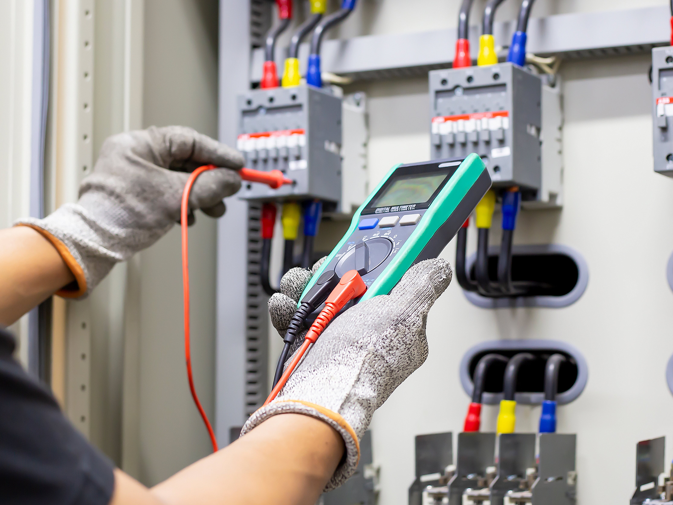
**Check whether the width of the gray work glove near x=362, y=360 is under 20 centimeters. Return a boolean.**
True

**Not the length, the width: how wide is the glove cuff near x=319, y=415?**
7.5 centimeters

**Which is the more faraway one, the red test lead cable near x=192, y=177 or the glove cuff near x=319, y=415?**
The red test lead cable

